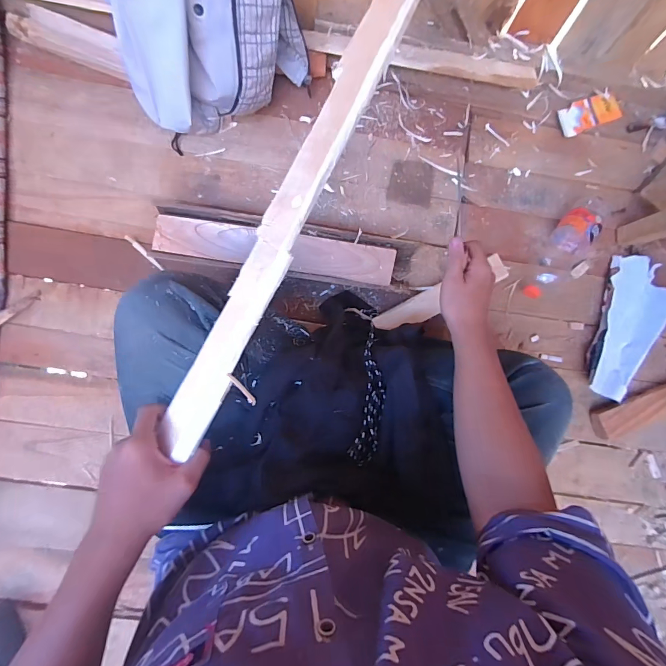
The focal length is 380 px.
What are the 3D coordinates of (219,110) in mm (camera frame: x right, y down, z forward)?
(-193, -377, 644)

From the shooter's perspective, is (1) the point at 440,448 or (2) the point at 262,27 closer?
(1) the point at 440,448

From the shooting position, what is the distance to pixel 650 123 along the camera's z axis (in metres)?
0.733

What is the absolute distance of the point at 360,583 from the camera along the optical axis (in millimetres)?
313

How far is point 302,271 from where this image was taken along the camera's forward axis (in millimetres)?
621

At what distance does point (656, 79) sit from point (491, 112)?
31.8 centimetres

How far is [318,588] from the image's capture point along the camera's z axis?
280mm

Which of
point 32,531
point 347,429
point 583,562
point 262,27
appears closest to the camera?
point 583,562

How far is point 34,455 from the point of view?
606 mm

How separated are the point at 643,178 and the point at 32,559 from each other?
124.6cm

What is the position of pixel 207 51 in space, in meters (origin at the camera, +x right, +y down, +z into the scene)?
(-0.183, -0.408, 0.552)

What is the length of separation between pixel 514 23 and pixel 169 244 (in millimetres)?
717

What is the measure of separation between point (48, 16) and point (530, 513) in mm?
989

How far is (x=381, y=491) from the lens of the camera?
459 millimetres

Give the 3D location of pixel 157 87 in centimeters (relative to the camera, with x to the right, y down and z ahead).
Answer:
(-25.8, -36.2, 56.0)

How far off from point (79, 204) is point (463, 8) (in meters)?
0.718

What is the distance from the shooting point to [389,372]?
19.05 inches

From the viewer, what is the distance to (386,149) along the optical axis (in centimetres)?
69.0

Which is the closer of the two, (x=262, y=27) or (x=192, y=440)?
(x=192, y=440)

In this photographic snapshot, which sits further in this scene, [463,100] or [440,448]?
[463,100]

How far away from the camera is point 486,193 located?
702mm

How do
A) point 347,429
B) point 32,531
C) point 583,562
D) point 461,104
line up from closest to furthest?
point 583,562 → point 347,429 → point 32,531 → point 461,104

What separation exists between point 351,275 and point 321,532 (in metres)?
0.390
